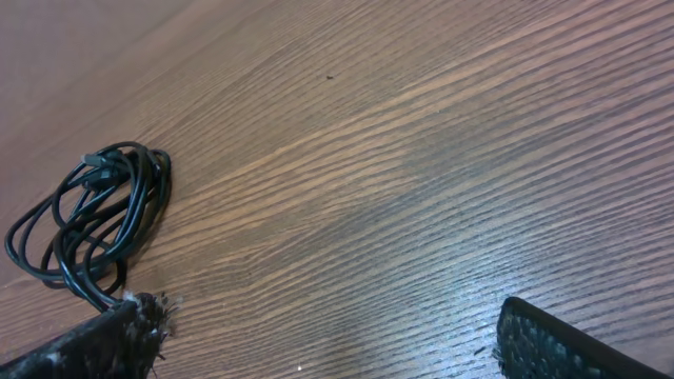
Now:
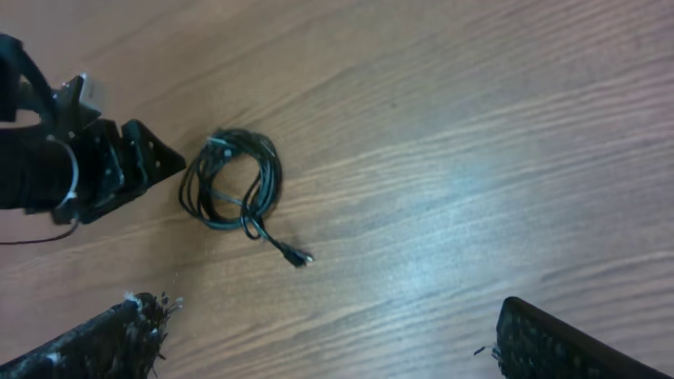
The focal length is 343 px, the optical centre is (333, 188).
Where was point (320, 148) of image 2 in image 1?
[224, 153]
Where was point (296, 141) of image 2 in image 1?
[197, 150]
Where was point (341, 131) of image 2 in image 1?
[256, 125]
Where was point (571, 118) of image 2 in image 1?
[637, 21]
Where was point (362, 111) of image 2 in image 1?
[287, 94]
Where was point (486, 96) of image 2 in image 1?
[468, 32]
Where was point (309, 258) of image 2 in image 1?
[169, 331]
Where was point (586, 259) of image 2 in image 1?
out of view
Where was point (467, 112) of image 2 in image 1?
[439, 59]
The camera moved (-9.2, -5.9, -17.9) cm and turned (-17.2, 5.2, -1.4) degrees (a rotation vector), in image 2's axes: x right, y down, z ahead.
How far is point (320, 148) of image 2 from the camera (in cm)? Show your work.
Match in image 1: (224, 153)
Lens distortion: small
Corrected for the turn = (224, 153) rotated by (17.2, -5.2, 1.4) degrees = (180, 35)
Disparity in x = 180 − 320 = -140 px
Pixels from centre = 180 − 333 = -153 px
Depth = (focal length × move right − pixels from centre × move ahead) / disparity = (343 × (-9.2) − (-153) × (-17.9)) / (-140) = (-3155.6 − 2738.7) / (-140) = -5894.3 / (-140) = 42.1 cm
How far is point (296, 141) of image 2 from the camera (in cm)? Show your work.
Match in image 1: (197, 150)
Lens distortion: small
Corrected for the turn = (197, 150) rotated by (17.2, -5.2, 1.4) degrees = (148, 30)
Disparity in x = 148 − 296 = -148 px
Pixels from centre = 148 − 333 = -185 px
Depth = (focal length × move right − pixels from centre × move ahead) / disparity = (343 × (-9.2) − (-185) × (-17.9)) / (-148) = (-3155.6 − 3311.5) / (-148) = -6467.1 / (-148) = 43.7 cm
